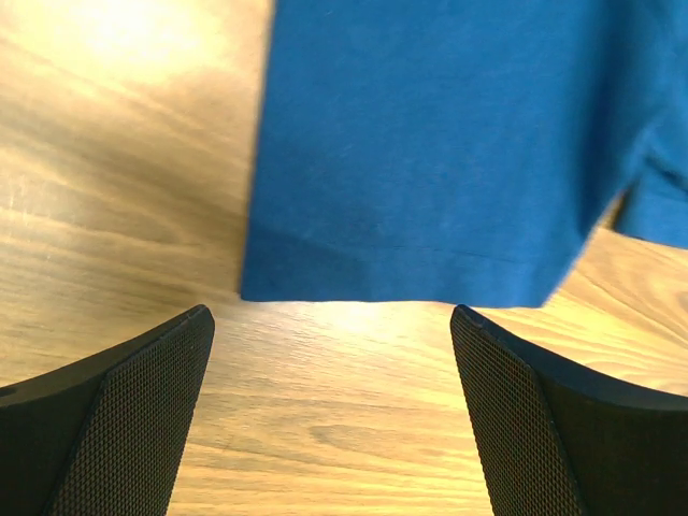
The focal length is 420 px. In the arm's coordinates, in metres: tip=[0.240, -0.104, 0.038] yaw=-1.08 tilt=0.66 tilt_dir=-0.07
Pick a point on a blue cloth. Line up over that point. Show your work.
Blue cloth: pixel (449, 142)
Spot straight below the gripper: (307, 290)
Gap right in the image ~ 0.061 m
Gap up in the image ~ 0.057 m
Image right, in the arm's axes = (cos(yaw), sin(yaw)) = (cos(-1.08), sin(-1.08)) = (0.471, -0.882)
Image up, in the arm's axes = (-sin(yaw), cos(yaw)) = (0.882, 0.471)
Move = gap right * image right + gap up * image up = 0.061 * (0.471, -0.882) + 0.057 * (0.882, 0.471) = (0.079, -0.027) m
Target = tip + move = (0.240, -0.104) + (0.079, -0.027) = (0.319, -0.131) m
Length of the move = sqrt(0.079**2 + (-0.027)**2) = 0.083 m
Lined up to begin with (within 0.02 m)? 0.083 >= 0.02, so no
